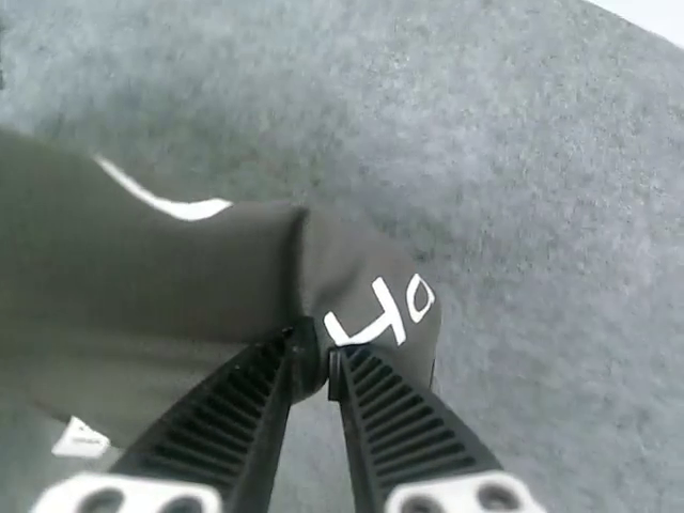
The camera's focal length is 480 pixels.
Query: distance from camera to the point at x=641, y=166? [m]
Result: 0.384 meters
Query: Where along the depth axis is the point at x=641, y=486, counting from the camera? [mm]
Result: 343 millimeters
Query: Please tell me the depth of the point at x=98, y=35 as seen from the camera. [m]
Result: 0.324 meters
